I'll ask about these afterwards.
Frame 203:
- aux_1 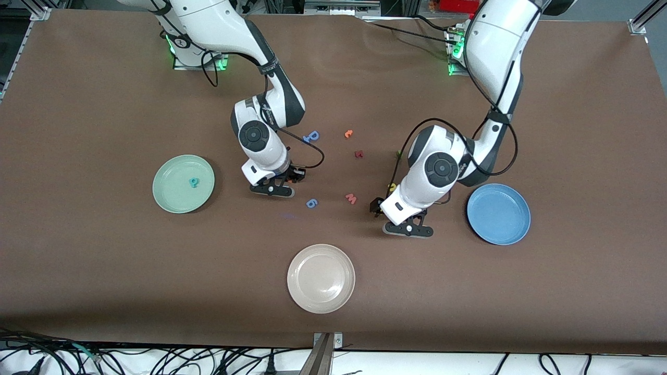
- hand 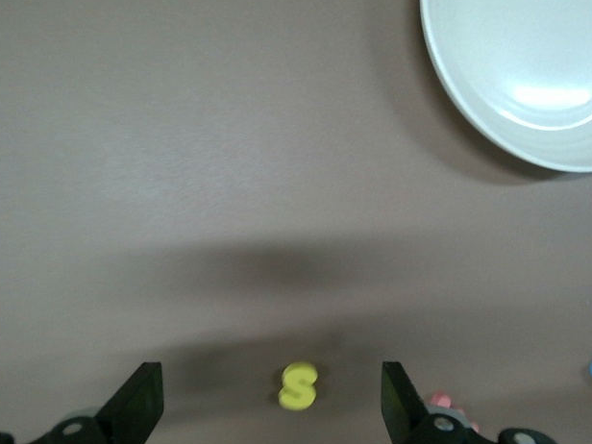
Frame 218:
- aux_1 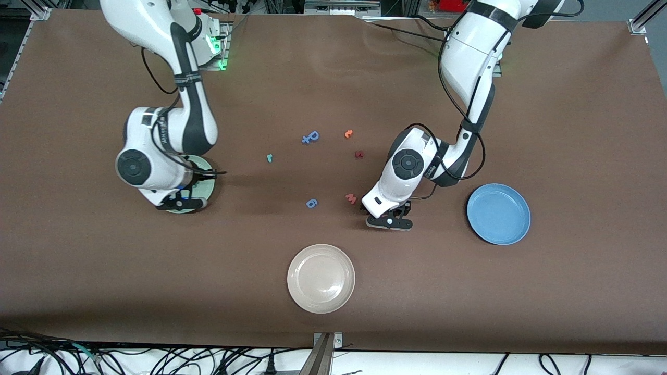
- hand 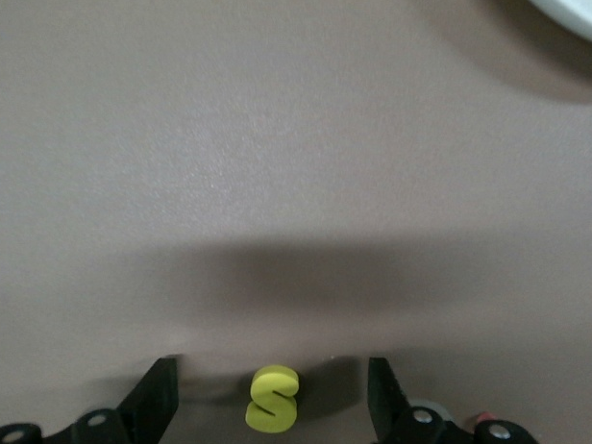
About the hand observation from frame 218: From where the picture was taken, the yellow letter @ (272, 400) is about 0.151 m away.
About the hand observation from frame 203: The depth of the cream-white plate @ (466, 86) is 0.221 m.
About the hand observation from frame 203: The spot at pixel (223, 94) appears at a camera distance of 0.216 m.
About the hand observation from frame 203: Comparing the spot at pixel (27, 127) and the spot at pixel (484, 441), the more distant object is the spot at pixel (27, 127).
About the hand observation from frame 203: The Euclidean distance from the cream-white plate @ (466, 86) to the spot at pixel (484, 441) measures 0.192 m.
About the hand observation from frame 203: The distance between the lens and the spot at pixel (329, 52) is 0.224 m.
